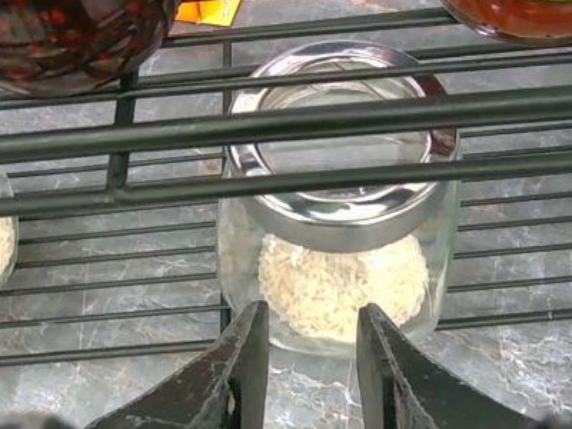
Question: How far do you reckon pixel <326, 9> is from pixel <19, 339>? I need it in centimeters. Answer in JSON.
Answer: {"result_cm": 25.8}

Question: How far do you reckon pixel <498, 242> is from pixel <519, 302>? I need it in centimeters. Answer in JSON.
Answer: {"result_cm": 3.2}

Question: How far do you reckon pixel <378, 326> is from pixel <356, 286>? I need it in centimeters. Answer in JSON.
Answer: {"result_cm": 6.2}

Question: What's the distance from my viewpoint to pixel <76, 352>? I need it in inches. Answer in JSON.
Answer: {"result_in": 10.3}

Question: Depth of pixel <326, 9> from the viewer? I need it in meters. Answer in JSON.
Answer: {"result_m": 0.357}

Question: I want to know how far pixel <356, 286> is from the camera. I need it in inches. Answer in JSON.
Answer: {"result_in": 7.3}

